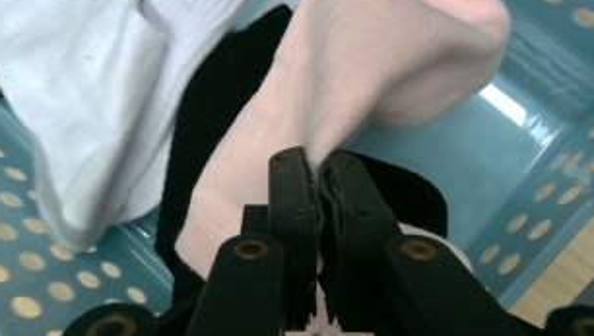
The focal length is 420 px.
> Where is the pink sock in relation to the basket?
The pink sock is in the blue basket.
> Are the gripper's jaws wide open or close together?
The gripper's jaws are close together.
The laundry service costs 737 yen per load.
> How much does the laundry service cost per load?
It costs 737 yen per load.
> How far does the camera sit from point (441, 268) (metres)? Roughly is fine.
~0.07 m
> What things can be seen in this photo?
Socks, a basket and a black gripper
